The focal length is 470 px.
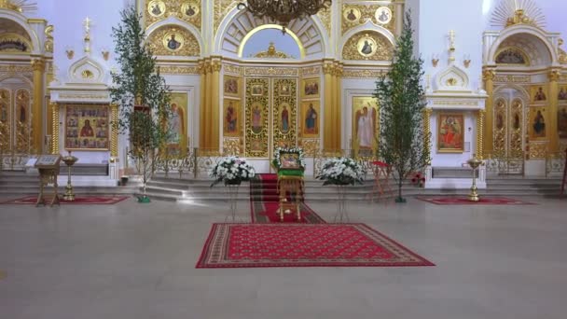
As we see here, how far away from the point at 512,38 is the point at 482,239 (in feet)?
49.1

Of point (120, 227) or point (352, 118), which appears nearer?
point (120, 227)

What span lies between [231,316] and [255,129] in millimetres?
14858

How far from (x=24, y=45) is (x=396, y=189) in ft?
52.3

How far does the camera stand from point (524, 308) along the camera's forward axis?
4.28m

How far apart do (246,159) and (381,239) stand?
36.9 feet

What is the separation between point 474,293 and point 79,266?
4477 mm

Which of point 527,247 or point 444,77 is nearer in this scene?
point 527,247

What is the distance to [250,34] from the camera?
730 inches

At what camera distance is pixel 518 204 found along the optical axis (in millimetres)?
13078

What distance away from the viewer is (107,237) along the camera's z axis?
752 cm

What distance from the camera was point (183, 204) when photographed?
40.8 feet

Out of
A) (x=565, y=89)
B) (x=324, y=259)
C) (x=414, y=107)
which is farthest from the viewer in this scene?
(x=565, y=89)

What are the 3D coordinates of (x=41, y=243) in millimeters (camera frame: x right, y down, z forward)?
(-3606, 1258, 6965)

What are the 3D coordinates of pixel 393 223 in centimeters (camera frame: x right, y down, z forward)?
(222, 129, 946)

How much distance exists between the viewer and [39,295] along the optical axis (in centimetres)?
452

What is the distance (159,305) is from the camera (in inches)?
168

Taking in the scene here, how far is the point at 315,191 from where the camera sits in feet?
45.0

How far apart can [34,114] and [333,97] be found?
11.8 m

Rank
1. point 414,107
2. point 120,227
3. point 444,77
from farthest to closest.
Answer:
point 444,77 → point 414,107 → point 120,227

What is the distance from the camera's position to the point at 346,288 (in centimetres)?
486

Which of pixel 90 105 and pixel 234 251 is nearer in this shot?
pixel 234 251

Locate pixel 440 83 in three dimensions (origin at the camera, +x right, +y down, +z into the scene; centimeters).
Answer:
(545, -263, 1620)
